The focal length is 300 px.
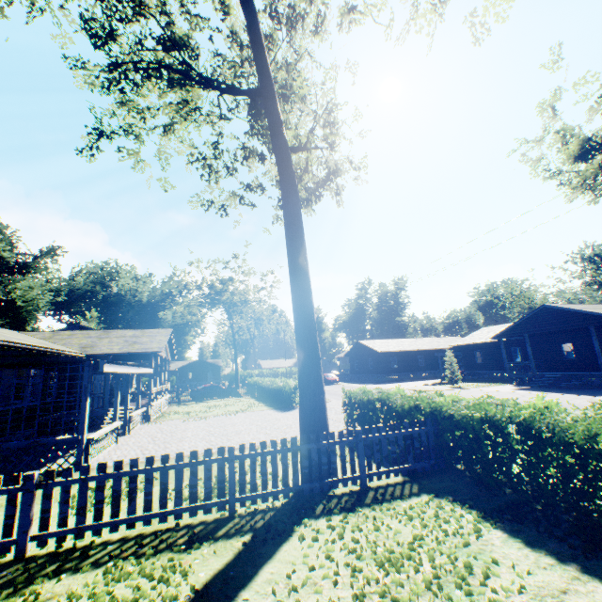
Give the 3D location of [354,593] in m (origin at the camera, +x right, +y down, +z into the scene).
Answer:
(0.65, 3.59, 3.70)

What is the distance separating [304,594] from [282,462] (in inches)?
113

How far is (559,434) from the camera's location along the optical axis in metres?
5.07

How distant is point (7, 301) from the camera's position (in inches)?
1768

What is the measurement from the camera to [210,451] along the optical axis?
632 cm

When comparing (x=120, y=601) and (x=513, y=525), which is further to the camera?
(x=513, y=525)

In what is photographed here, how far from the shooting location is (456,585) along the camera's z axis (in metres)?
3.75

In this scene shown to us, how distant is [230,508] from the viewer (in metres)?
6.12

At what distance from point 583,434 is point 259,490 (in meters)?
6.42

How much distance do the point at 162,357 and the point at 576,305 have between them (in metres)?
35.1

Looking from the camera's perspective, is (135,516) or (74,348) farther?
(74,348)

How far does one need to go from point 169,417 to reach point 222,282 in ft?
93.2

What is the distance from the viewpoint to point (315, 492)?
6750 millimetres

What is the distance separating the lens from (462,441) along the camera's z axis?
706cm

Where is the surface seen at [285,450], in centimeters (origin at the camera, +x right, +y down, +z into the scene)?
(-35, 333, 673)

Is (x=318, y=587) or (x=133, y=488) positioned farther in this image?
(x=133, y=488)

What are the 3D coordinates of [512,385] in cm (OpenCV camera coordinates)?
(1978, 788, 2819)

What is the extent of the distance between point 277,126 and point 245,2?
10.8 ft

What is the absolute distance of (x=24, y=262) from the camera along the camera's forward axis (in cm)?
4709

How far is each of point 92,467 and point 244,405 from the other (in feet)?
51.6

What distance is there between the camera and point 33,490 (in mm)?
5305

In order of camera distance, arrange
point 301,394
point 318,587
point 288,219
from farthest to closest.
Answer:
point 288,219 → point 301,394 → point 318,587

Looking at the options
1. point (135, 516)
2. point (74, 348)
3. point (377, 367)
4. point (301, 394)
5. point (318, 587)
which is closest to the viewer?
point (318, 587)
